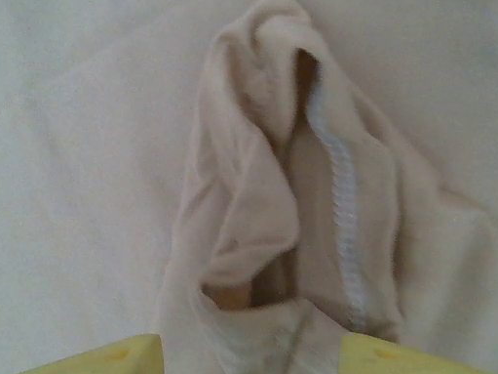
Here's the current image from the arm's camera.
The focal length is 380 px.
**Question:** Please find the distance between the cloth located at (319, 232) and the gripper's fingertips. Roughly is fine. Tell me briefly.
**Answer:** Looks like 4 cm.

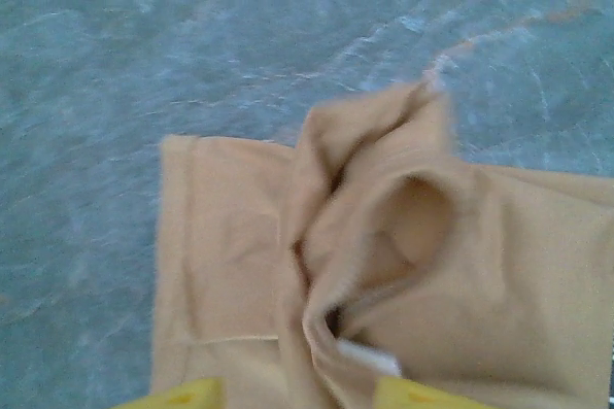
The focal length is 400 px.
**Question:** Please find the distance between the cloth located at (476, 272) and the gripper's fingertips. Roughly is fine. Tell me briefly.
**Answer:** Looks like 11 cm.

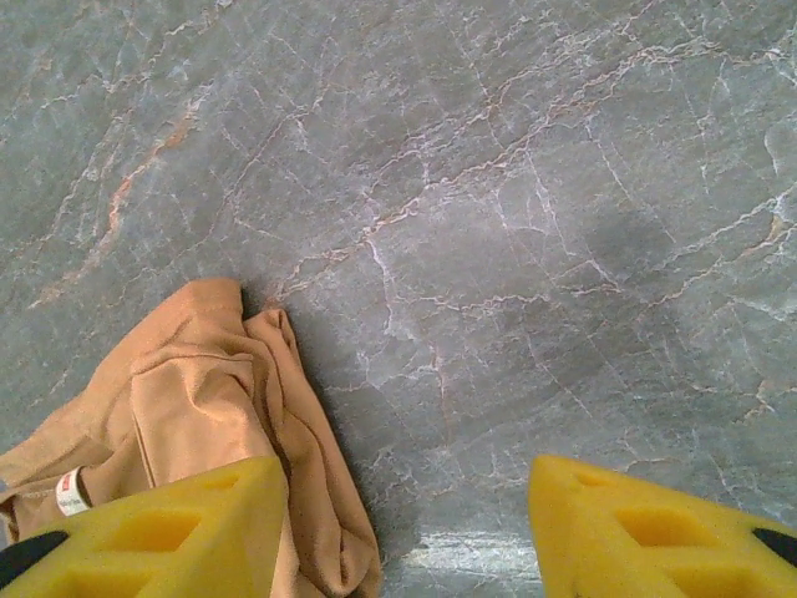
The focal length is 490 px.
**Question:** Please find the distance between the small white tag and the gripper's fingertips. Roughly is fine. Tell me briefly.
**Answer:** Looks like 23 cm.

